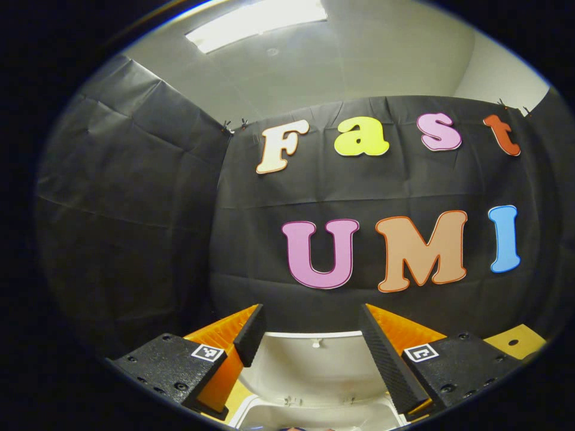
the spot at pixel 347,242 camera range - 0.635 metres
distance from camera to the spot at pixel 277,158 - 0.837 metres
lens-to-spot at pixel 182,100 distance - 0.618 metres
camera range to the spot at pixel 290,103 - 1.504 metres
the spot at pixel 449,131 camera range - 0.476 metres
the spot at pixel 346,307 range from camera - 0.603 metres
point-to-point distance the spot at pixel 290,103–the spot at pixel 277,158 - 1.121 metres
the spot at pixel 327,266 distance from viewpoint - 0.662 metres
